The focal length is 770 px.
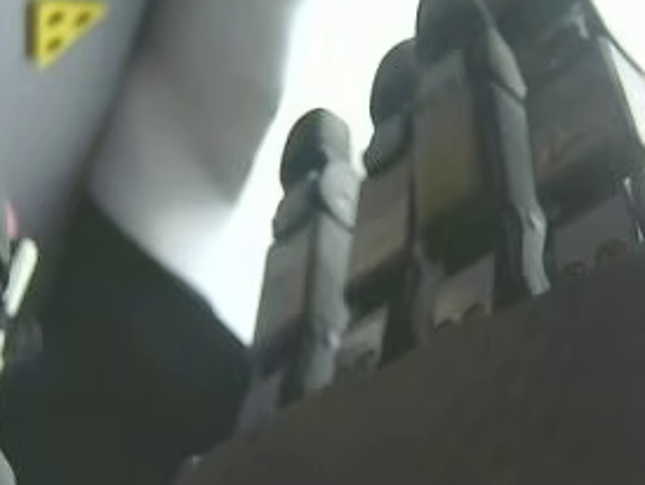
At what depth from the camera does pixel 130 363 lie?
0.729 metres

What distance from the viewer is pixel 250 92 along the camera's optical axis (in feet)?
1.575

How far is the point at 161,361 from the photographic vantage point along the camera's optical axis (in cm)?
70.4

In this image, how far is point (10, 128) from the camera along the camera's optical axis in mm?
484

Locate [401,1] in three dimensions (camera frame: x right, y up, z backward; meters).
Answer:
(0.041, 0.125, -0.400)

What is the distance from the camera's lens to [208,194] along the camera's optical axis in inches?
22.16

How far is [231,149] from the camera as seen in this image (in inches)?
20.68

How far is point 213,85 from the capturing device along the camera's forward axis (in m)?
0.502

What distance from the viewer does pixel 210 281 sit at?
607 mm

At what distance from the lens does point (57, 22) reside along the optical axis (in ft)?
1.404
